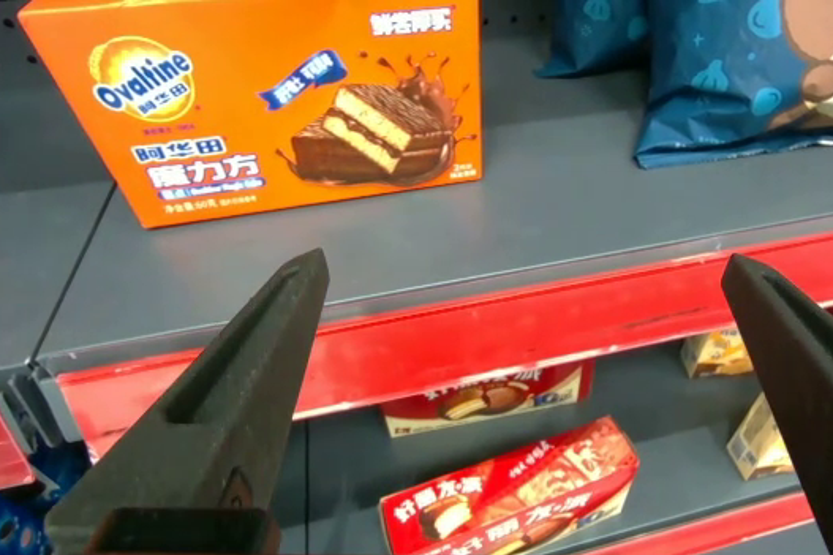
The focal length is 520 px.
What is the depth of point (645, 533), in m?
0.572
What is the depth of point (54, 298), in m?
0.229
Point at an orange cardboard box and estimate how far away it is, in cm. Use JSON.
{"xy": [258, 103], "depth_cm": 23.7}
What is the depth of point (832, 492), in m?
0.083
